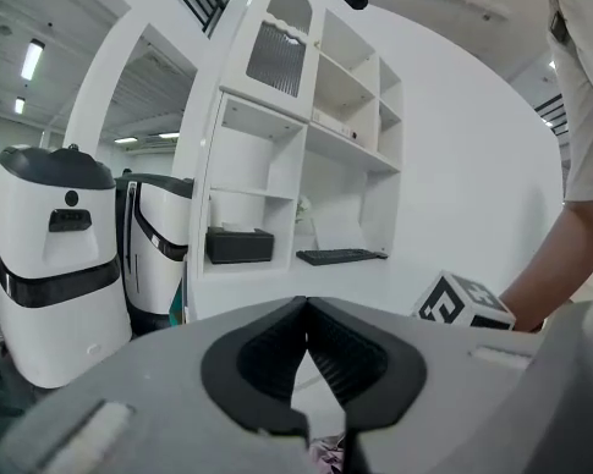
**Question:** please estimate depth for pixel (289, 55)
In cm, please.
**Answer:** Approximately 43.0 cm.

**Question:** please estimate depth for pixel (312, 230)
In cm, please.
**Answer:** Approximately 97.3 cm.

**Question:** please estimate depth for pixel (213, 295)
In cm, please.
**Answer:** Approximately 40.4 cm.

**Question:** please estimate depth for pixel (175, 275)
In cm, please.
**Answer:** Approximately 99.1 cm.

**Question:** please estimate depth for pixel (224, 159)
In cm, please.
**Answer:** Approximately 129.4 cm.

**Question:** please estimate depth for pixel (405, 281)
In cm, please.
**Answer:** Approximately 62.8 cm.

